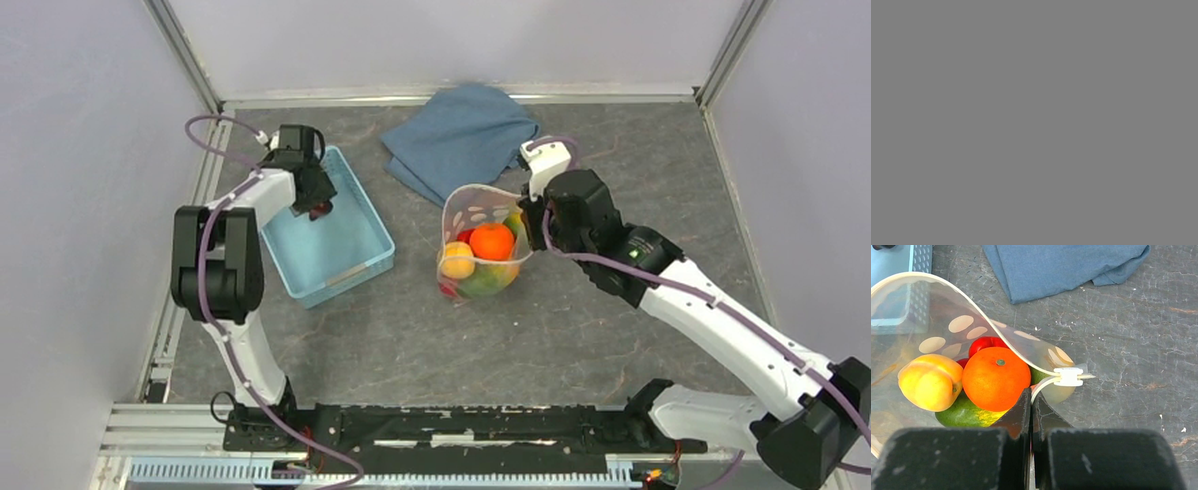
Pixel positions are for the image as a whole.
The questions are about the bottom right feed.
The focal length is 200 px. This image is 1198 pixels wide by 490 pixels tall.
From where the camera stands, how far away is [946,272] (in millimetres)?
401

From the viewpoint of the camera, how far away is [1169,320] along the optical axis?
39.8 cm

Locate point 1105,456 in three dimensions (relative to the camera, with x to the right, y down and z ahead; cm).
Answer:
(1.1, 1.4, 3.1)

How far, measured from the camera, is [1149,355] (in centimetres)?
38.4

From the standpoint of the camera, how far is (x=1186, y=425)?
14.34 inches

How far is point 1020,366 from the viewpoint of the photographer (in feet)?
0.738

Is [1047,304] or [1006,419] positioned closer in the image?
[1006,419]

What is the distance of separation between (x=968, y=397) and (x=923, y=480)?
19.7 centimetres

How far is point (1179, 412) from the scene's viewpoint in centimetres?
36.8

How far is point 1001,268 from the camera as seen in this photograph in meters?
0.392

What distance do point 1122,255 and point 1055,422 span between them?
386 mm

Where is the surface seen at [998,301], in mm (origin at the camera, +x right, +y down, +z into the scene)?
(-71, -132, 394)

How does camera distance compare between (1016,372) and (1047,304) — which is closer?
(1016,372)

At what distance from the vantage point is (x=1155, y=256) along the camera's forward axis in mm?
421

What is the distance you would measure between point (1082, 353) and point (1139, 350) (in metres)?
0.112

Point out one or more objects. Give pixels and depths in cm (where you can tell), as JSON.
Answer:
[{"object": "yellow fruit", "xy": [929, 382], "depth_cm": 20.0}, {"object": "white slider", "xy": [1069, 375], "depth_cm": 12.8}, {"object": "zipper strip", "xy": [1042, 385]}]

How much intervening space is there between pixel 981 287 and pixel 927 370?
255 mm

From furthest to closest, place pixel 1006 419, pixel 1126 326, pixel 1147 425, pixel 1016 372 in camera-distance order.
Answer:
1. pixel 1126 326
2. pixel 1147 425
3. pixel 1016 372
4. pixel 1006 419
